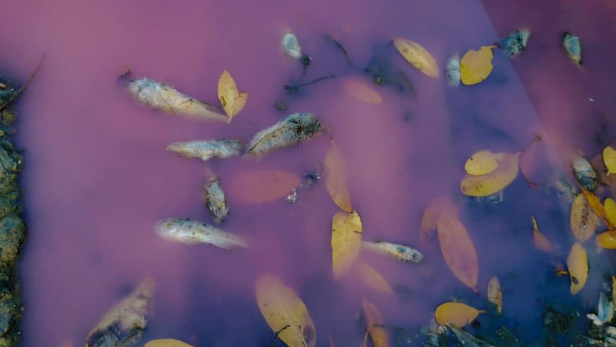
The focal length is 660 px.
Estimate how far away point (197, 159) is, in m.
0.767
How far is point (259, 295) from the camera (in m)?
0.744
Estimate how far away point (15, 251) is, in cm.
72.0
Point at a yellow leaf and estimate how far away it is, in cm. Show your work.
Position in the image: (458, 250)
Endpoints: (443, 215), (476, 291)
Size in the image = √((476 − 443)² + (291 − 215)²) = 83 px
True size ≈ 9.8 cm
Distance from the camera = focal length × true size ÷ size in the image = 660 × 9.8 ÷ 83 = 77.9 cm
